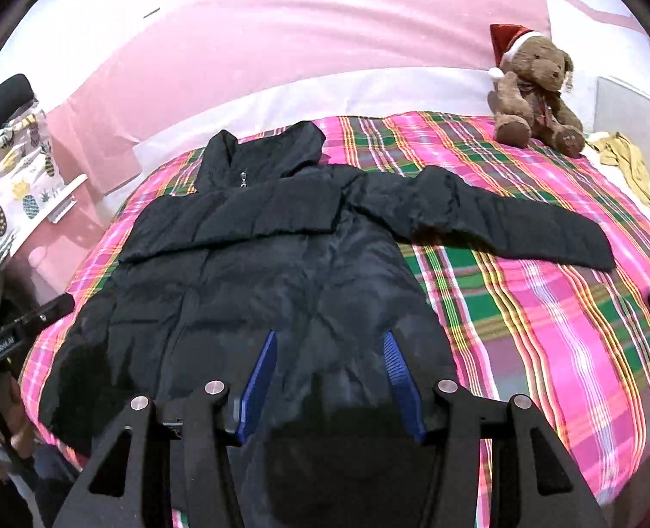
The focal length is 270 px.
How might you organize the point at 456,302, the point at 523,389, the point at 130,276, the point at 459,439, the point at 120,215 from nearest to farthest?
the point at 459,439 < the point at 523,389 < the point at 456,302 < the point at 130,276 < the point at 120,215

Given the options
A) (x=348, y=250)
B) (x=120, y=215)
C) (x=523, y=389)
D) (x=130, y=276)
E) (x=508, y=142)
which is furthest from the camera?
(x=120, y=215)

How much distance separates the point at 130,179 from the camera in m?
0.94

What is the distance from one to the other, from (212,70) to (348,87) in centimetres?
46.9

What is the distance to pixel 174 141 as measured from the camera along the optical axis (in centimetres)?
83.3

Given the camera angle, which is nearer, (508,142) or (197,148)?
(508,142)

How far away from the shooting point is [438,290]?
0.27 metres

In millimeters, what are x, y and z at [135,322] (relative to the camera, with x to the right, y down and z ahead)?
(-228, 69, 252)

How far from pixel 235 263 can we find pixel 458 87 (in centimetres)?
89.4

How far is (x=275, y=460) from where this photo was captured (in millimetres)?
141

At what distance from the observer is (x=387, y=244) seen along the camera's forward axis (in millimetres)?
292

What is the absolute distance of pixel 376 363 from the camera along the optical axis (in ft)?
0.61

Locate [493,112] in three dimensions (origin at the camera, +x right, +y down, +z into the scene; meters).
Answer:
(0.607, -0.557, 0.699)

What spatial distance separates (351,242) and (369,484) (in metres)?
0.24

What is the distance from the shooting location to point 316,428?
0.513 feet

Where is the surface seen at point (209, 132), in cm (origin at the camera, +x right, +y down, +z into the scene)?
(-42.4, -48.5, 82.1)

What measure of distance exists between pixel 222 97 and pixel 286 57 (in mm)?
259

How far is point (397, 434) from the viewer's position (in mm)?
141

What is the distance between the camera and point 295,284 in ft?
0.86

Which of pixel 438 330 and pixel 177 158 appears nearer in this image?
pixel 438 330

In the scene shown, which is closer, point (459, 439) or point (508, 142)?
point (459, 439)

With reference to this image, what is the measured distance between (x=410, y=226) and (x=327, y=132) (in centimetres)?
52.5

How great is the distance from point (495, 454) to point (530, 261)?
31.3 centimetres
